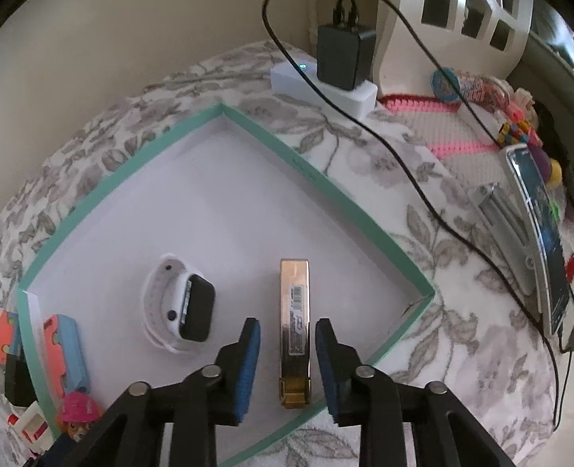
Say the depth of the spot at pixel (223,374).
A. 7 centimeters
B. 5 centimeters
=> A
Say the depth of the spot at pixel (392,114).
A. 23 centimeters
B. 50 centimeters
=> A
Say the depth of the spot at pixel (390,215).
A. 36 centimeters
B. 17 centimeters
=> B
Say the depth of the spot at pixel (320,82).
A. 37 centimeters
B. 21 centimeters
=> B
